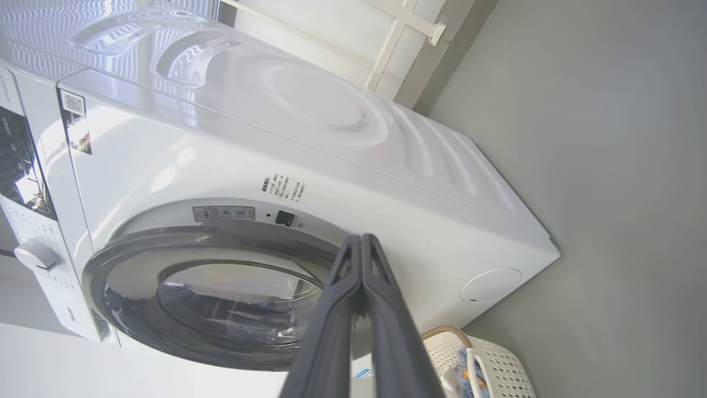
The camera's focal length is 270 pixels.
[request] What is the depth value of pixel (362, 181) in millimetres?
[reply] 320 millimetres
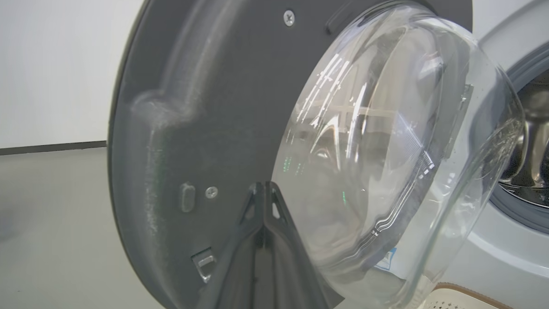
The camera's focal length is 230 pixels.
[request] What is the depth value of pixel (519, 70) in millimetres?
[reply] 313 millimetres
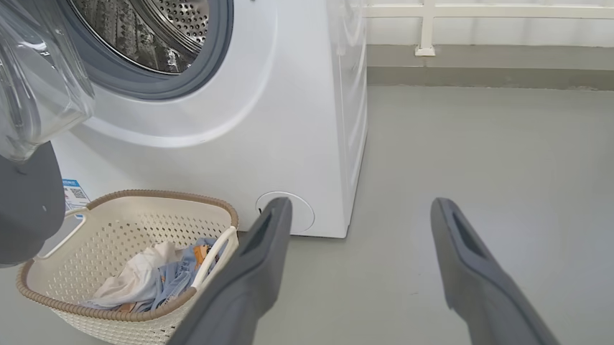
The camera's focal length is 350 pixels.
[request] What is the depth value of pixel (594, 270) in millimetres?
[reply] 543 millimetres
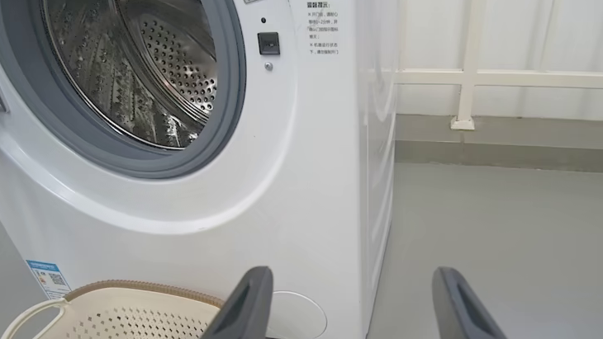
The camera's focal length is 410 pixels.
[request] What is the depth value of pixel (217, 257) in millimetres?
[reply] 570 millimetres
